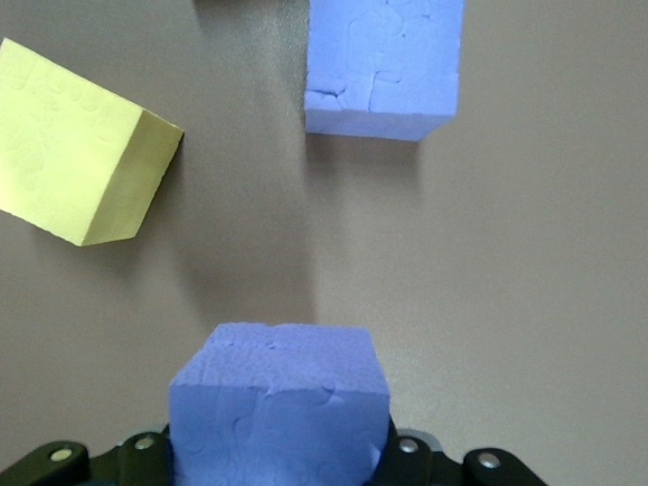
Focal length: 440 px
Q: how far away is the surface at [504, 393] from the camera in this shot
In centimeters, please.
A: I'd say 25.1 cm.
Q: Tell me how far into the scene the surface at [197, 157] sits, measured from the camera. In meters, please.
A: Around 0.233 m.
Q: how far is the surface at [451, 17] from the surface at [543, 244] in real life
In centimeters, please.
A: My estimate is 13.6 cm.
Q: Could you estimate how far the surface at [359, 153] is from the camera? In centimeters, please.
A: It's roughly 23.7 cm from the lens.
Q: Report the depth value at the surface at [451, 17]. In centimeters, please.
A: The surface at [451, 17] sits about 17.6 cm away.
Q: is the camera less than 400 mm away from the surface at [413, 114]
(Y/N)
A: Y
